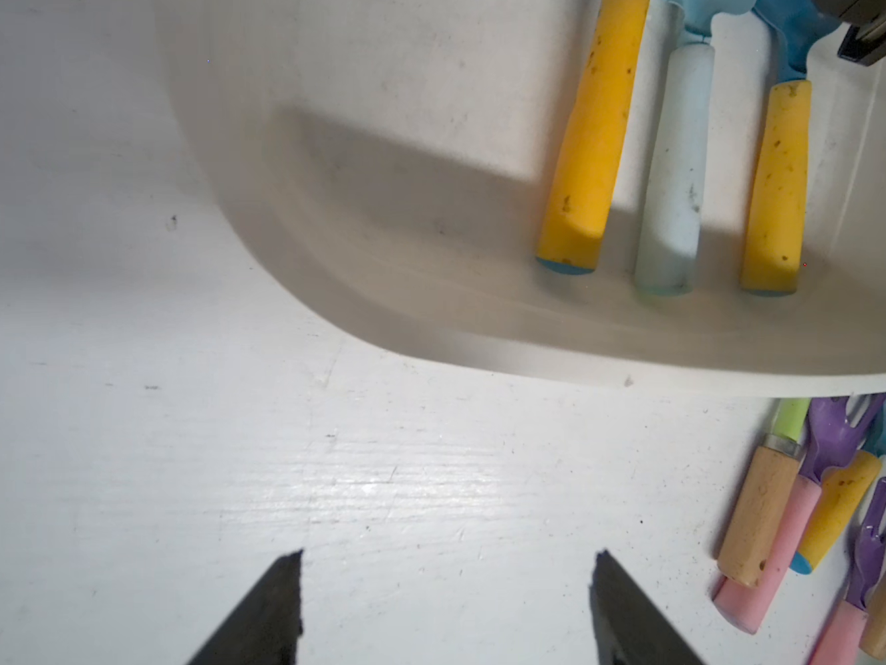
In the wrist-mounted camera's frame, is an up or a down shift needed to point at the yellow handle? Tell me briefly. Should be up.
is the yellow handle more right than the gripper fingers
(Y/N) Y.
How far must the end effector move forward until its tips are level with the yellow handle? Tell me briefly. About 0.125 m.
